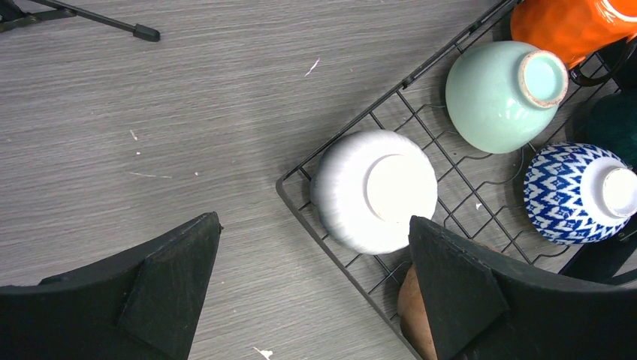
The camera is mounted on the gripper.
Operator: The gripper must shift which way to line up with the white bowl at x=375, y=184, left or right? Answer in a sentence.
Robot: Horizontally, the white bowl at x=375, y=184 is offset from the gripper to the right.
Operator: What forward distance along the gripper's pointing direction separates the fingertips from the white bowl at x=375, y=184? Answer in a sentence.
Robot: Depth-wise, along the approach, the white bowl at x=375, y=184 lies in front of the fingers by 8 centimetres.
